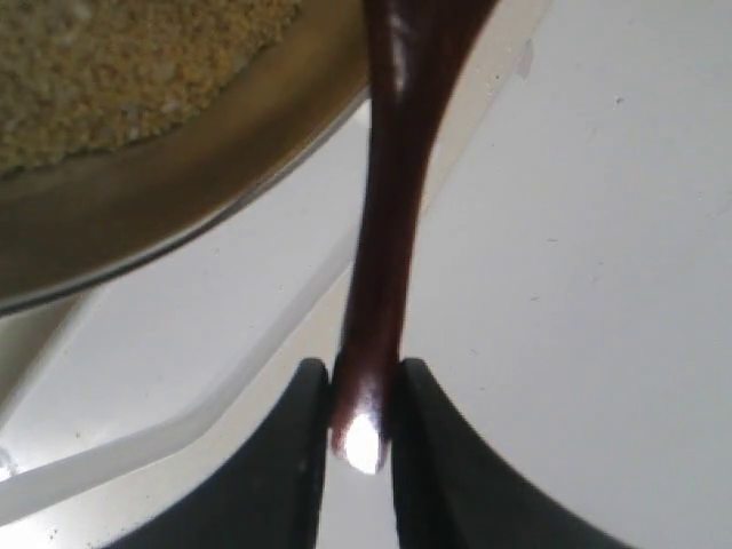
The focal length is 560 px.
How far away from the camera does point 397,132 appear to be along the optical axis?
0.096 m

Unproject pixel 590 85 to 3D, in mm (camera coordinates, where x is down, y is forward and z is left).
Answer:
(-98, 335, -134)

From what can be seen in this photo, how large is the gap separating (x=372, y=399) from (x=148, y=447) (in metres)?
0.282

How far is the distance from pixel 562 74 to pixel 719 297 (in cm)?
15.8

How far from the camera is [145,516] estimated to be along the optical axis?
459 mm

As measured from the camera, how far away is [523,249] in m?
0.400

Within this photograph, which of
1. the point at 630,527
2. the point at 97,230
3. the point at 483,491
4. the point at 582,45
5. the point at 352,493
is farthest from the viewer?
the point at 352,493

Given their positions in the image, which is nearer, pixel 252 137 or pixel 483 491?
pixel 483 491

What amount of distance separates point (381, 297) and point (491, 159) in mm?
311

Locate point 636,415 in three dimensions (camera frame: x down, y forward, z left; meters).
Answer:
(0.110, 0.380, -0.182)

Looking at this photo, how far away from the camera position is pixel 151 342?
25.8cm

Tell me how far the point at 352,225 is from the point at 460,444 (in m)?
0.263

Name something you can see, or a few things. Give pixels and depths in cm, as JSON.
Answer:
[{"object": "millet", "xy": [116, 69], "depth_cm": 9.4}]

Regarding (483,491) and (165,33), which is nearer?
(483,491)

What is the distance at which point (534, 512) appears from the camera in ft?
0.220

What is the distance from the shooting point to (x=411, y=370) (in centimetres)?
11.0

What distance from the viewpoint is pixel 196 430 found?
1.241 ft

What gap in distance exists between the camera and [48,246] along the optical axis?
0.285ft
